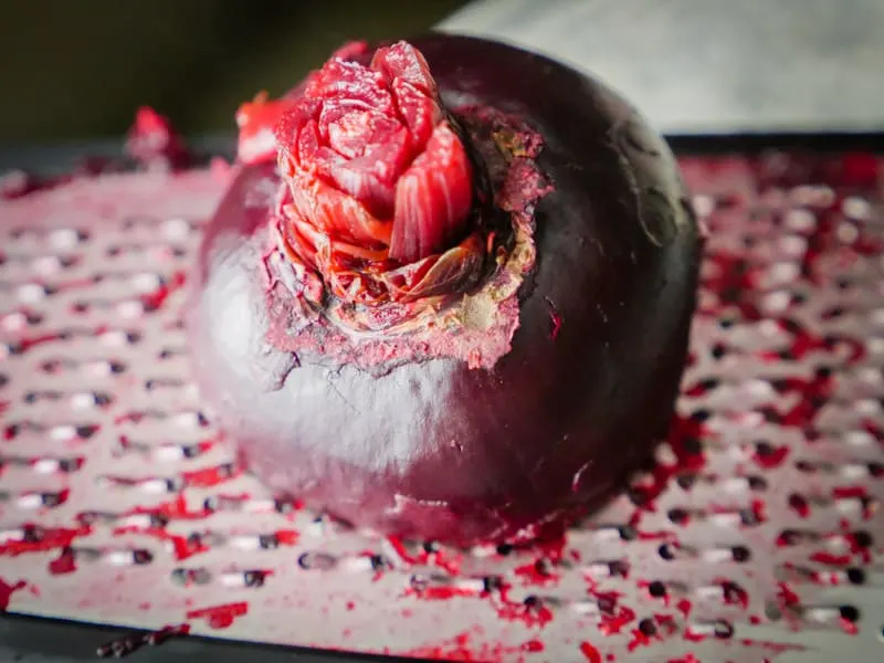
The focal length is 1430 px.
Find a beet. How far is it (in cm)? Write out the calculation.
Location: (466, 383)
Edges: (254, 467), (679, 176)
Apparent size = sqrt((679 - 254)^2 + (467 - 176)^2) = 515 px
Real size: about 7.8 cm
Depth = focal length * real size / apparent size = 1430 * 7.8 / 515 = 21.7 cm
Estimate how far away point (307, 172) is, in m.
0.20
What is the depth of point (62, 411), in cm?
26.0
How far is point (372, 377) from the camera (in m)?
0.21
